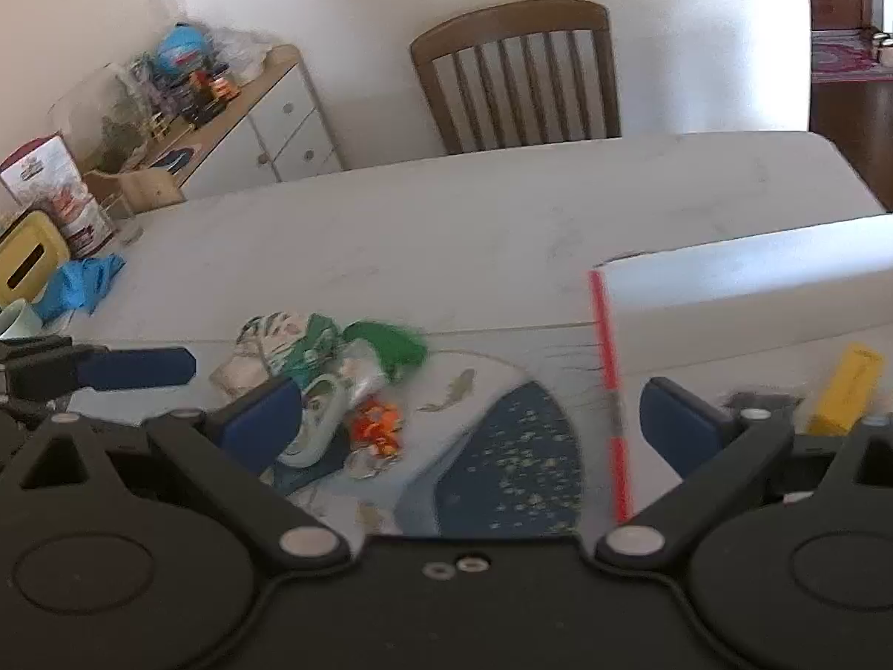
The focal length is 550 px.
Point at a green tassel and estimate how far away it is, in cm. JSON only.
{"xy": [385, 341], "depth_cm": 43.8}
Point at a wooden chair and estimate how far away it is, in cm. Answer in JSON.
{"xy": [515, 74], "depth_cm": 123.8}
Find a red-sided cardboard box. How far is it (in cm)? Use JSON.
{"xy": [768, 283], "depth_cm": 32.6}
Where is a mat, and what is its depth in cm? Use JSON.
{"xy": [515, 460], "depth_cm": 36.0}
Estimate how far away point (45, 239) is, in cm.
71.6
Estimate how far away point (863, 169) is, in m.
1.59
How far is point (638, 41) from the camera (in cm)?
119.7
